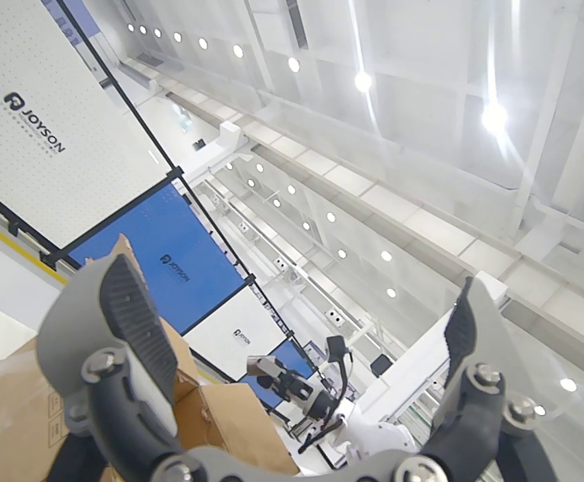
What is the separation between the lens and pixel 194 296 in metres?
3.33

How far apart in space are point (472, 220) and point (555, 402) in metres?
4.19

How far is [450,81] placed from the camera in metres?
5.57

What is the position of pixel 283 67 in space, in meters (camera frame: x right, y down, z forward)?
(-0.228, -4.389, 8.478)

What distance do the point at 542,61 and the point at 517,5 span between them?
2.724ft

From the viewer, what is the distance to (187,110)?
418.79 inches

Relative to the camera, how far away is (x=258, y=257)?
29.399 ft

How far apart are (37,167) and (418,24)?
5.76m

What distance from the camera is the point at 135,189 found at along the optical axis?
2.48m

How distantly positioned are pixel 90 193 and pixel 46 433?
2.39 m

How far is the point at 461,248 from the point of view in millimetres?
7016

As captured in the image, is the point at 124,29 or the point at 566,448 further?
the point at 124,29

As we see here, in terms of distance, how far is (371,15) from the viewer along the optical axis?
5811 mm

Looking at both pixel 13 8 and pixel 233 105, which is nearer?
pixel 13 8

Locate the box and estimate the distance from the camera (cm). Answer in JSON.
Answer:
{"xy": [52, 415], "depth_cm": 32.8}

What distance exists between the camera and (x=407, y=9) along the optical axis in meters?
5.29

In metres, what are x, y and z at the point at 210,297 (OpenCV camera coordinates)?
(-0.864, 0.604, 3.470)

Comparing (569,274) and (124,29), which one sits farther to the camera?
(124,29)
